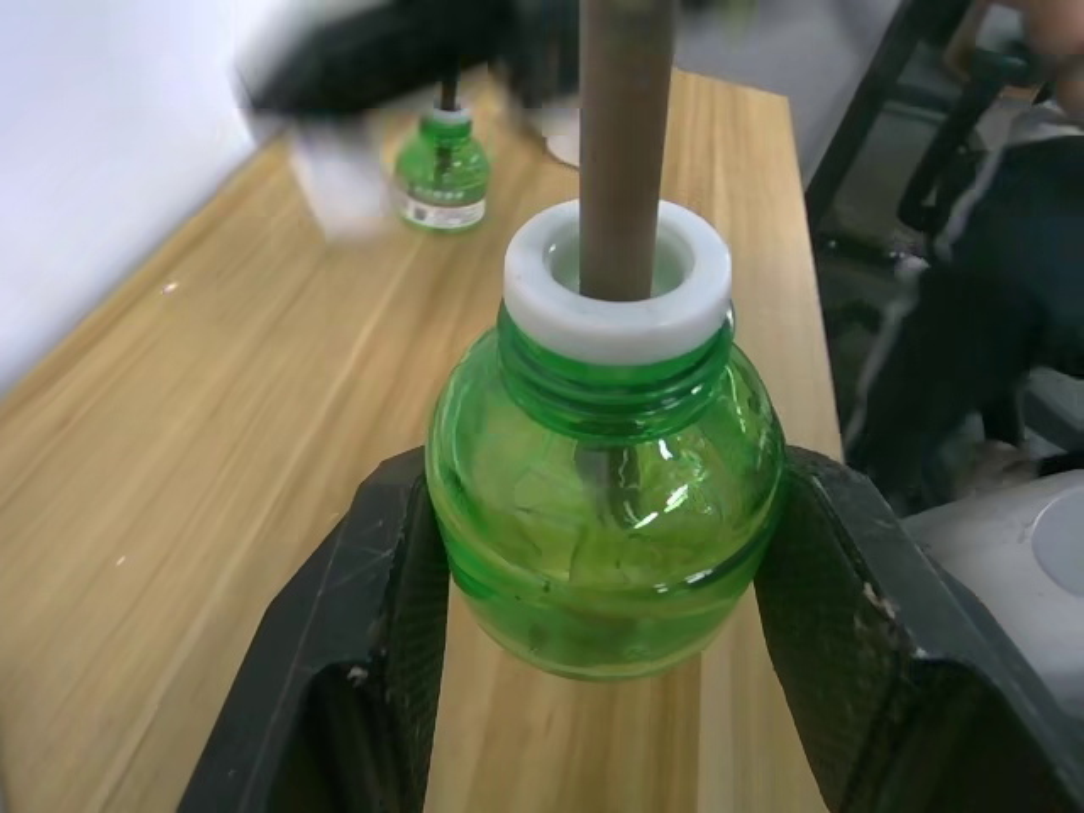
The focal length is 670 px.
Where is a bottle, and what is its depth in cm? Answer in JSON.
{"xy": [603, 453], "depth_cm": 6.9}
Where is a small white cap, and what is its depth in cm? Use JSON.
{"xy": [615, 334], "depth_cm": 6.0}
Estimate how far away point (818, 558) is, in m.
0.07
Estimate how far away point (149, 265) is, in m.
0.25
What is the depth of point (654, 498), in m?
0.07
